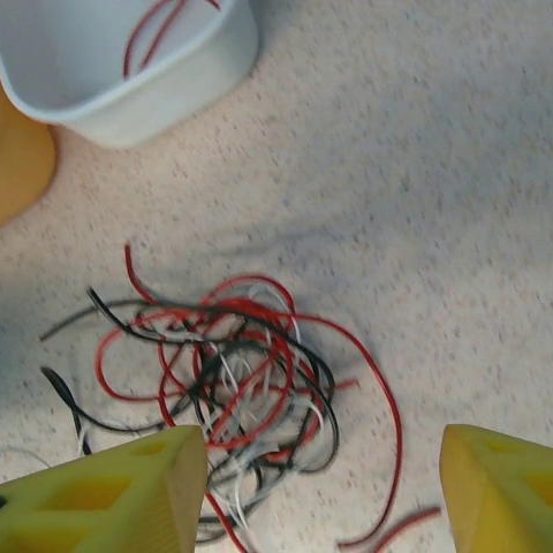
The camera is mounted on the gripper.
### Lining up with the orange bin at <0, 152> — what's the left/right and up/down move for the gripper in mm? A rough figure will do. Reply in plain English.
For a straight-on approach to the orange bin, shift the end effector 197 mm to the left and 22 mm up.

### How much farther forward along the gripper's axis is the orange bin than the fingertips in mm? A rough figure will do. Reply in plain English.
The along-axis distance from the fingertips to the orange bin works out to 212 mm.

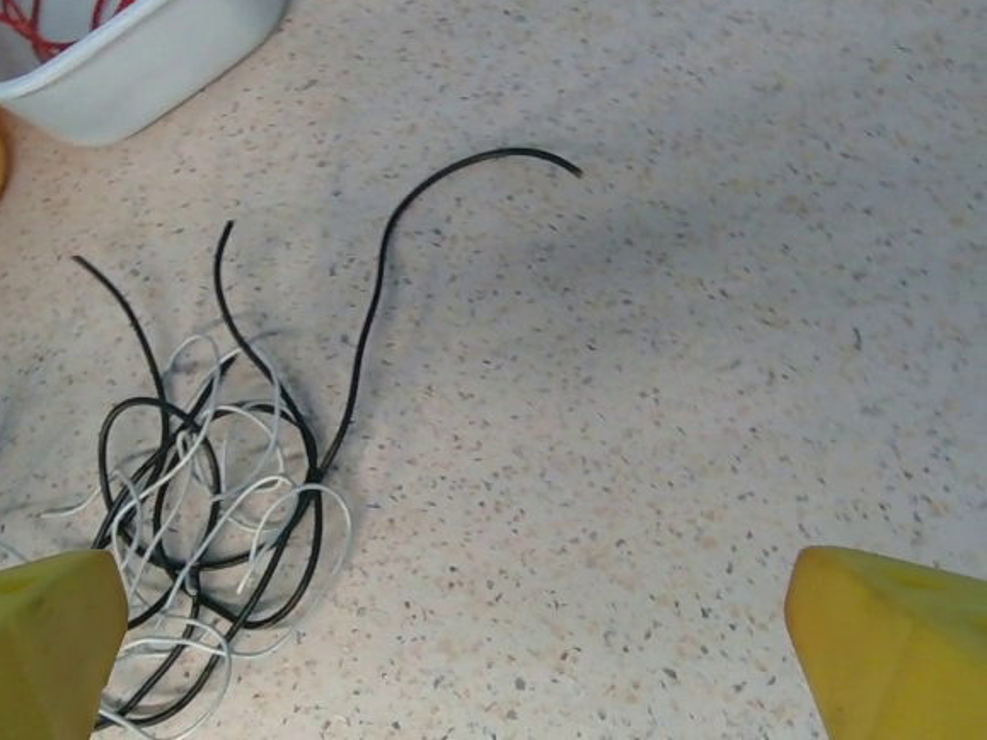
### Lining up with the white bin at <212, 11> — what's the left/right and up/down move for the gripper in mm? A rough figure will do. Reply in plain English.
For a straight-on approach to the white bin, shift the end effector 102 mm to the left and 72 mm up.

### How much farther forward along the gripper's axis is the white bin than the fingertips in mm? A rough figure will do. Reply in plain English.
The along-axis distance from the fingertips to the white bin works out to 248 mm.

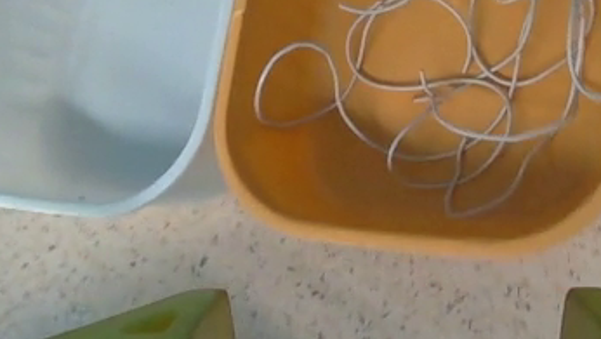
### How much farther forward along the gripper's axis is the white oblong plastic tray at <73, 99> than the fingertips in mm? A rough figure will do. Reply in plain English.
The along-axis distance from the fingertips to the white oblong plastic tray at <73, 99> works out to 269 mm.

